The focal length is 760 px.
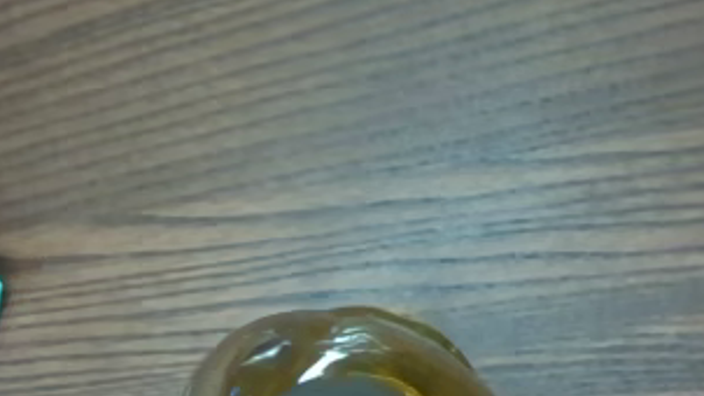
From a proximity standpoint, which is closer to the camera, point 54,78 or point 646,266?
point 646,266

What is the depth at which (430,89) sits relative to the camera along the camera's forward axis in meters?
0.284

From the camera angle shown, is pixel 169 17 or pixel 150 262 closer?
pixel 150 262

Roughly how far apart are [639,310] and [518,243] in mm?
47

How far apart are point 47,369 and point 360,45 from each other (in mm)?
165

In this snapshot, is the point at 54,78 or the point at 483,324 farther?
the point at 54,78

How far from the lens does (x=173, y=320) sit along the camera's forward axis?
27.1cm

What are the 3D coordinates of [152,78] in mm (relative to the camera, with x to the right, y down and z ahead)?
(-77, -46, 292)

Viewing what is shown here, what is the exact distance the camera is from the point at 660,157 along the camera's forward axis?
0.894 feet

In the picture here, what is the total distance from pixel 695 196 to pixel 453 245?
0.088 metres

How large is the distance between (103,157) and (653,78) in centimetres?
20.8

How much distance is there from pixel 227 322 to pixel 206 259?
0.95 inches

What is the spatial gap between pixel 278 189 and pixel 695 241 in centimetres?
15.0

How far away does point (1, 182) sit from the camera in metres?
0.287

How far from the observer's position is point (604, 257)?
266 millimetres

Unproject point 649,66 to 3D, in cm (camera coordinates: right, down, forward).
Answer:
(11.1, -4.9, 28.0)

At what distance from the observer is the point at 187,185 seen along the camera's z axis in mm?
282

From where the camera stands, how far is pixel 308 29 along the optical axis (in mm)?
292

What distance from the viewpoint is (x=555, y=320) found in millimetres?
262

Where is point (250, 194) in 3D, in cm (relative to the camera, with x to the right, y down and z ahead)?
(-3.7, -0.1, 27.9)

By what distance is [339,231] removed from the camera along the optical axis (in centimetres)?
27.4
